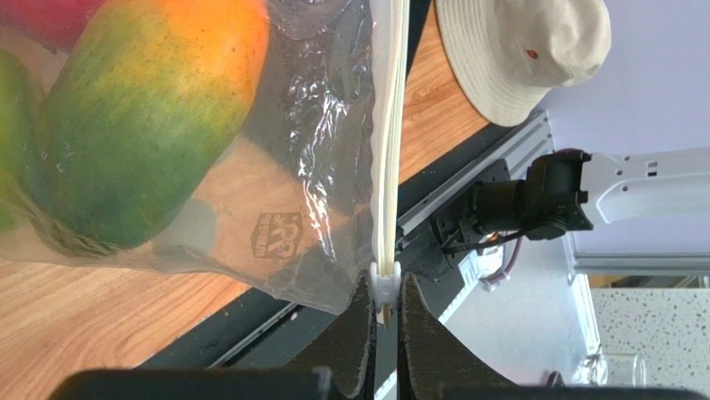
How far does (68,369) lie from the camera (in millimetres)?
267

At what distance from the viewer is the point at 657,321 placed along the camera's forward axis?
2.127 meters

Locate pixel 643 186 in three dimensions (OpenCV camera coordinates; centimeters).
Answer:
(27.4, -1.3, 42.4)

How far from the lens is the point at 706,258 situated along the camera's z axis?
2.323 ft

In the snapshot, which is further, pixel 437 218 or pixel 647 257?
pixel 647 257

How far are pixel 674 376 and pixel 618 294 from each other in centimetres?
50.9

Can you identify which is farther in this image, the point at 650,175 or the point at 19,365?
the point at 650,175

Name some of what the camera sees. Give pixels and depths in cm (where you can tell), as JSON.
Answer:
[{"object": "beige hat", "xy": [520, 28], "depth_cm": 54.8}, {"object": "orange-green fruit", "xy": [151, 99]}]

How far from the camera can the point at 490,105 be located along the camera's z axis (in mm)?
627

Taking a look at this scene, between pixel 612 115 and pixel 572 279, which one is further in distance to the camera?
pixel 572 279

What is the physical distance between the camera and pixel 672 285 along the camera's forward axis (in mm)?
2103

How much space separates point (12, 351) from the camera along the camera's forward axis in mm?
250

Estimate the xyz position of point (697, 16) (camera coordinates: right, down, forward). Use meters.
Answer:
(0.460, -0.247, 0.601)

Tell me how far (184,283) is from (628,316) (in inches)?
96.51

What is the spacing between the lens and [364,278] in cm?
13.4

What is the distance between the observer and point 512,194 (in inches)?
20.92

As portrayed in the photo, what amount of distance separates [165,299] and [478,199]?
0.377 m

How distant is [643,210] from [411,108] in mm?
259
